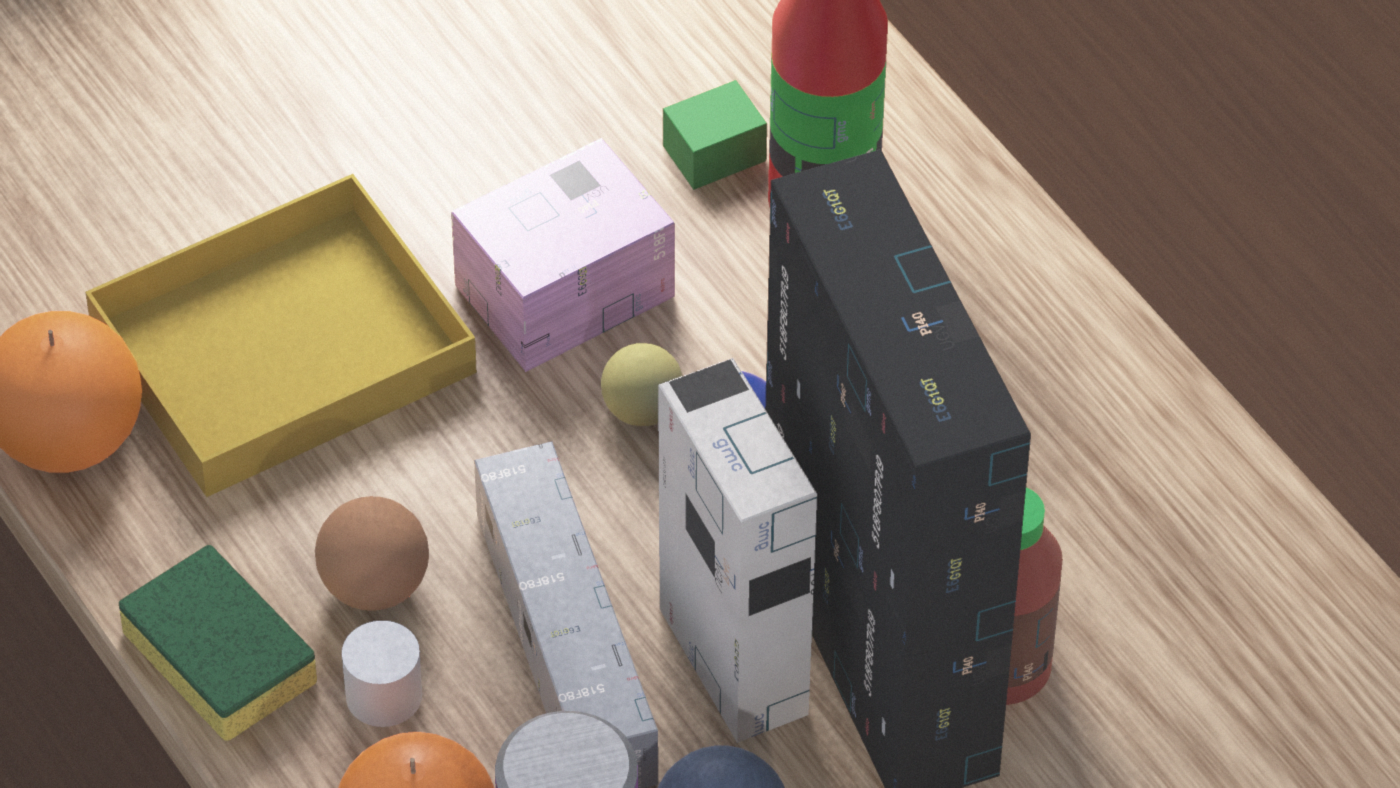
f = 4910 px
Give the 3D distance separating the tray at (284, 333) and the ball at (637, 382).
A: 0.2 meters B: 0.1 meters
A: 0.2 meters
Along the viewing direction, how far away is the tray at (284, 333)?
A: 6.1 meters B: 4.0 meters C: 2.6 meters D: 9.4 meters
C: 2.6 meters
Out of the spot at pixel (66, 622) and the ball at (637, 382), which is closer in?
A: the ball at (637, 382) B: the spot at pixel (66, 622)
A: the ball at (637, 382)
